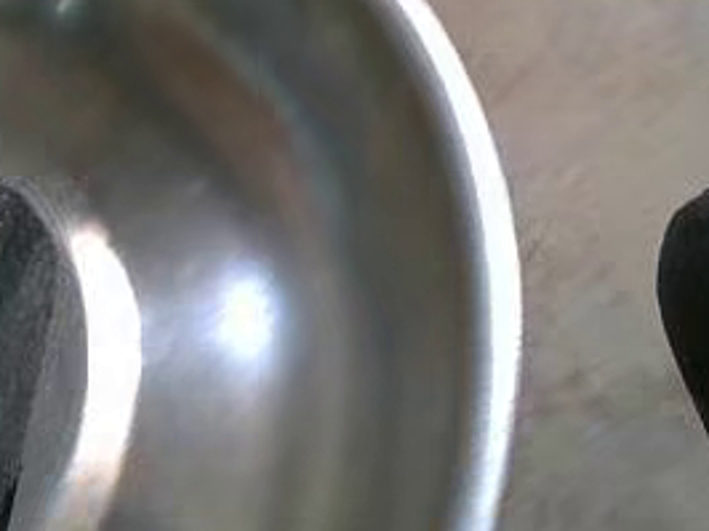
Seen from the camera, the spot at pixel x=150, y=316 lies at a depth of 145 millimeters.
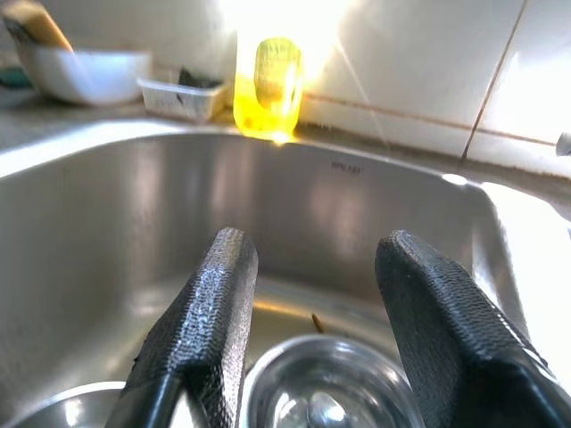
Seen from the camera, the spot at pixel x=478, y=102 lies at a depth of 376 millimeters.
